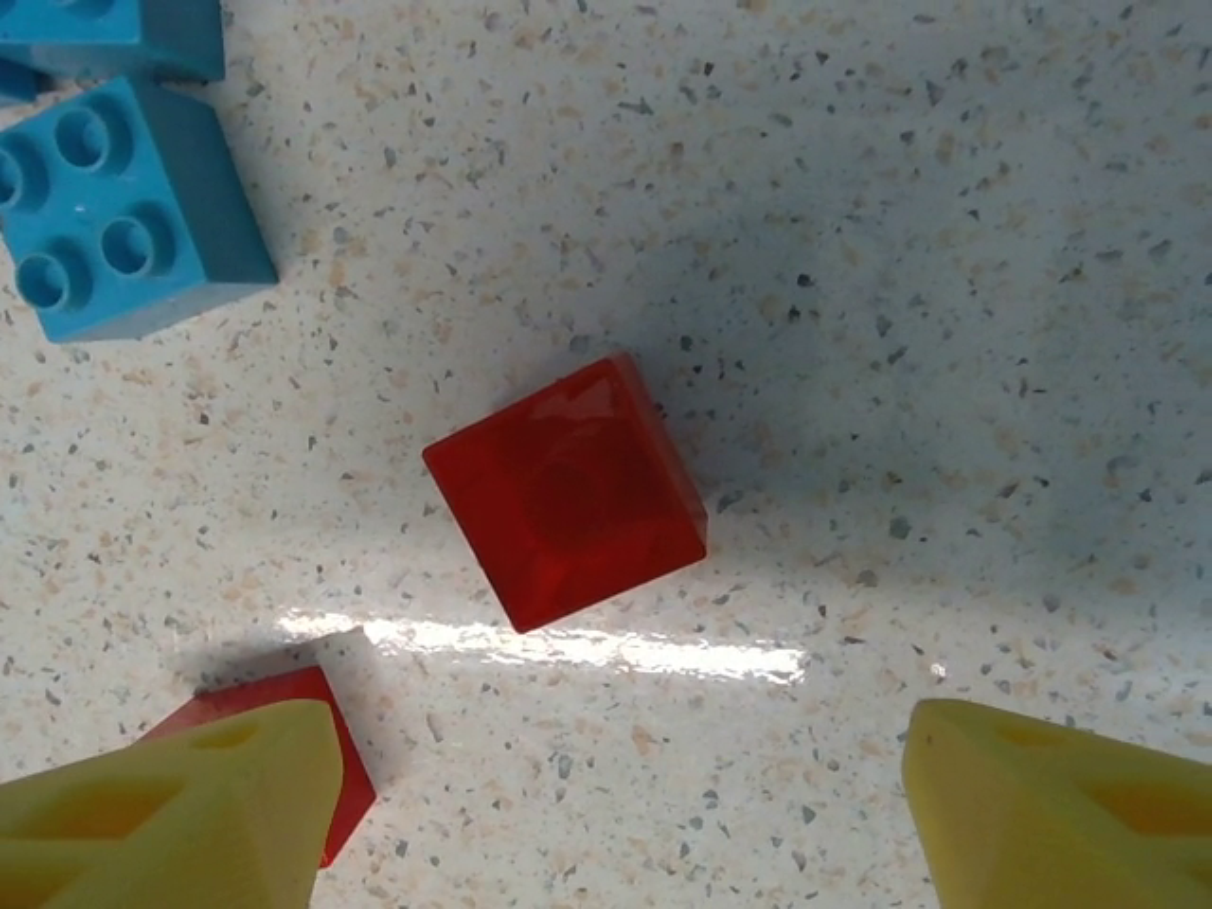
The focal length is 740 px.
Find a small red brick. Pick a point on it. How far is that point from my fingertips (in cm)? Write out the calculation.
Where the fingertips would meet: pixel (619, 737), depth ≈ 9.3 cm
Small red brick: pixel (565, 489), depth ≈ 10.8 cm
Ahead = object depth - fingertip depth = 10.8 - 9.3 = 1.5 cm
Right of the fingertips ≈ -0.8 cm
Down from the fingertips ≈ -3.1 cm
Straight-line distance = √(ahead² + right² + down²) = √(1.5² + (-0.8)² + (-3.1)²) = 3.5 cm
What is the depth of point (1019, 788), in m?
0.068
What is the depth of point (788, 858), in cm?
14.0
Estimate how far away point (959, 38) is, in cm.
10.8
